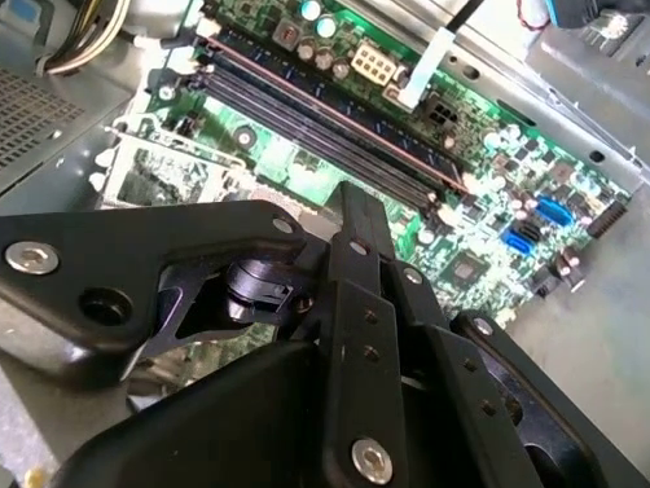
What is the distance between the camera and the point at (424,95) in cm? Just the number. Answer: 24.2
What depth does the camera see the point at (62,278) at in cm? Just the number. Answer: 7.0
In terms of distance from the camera, does the point at (268,170) exceed the point at (110,306)? Answer yes or no. Answer: yes
Could you estimate how far the point at (73,104) is from the camera in cm? Just the number. Answer: 22.7
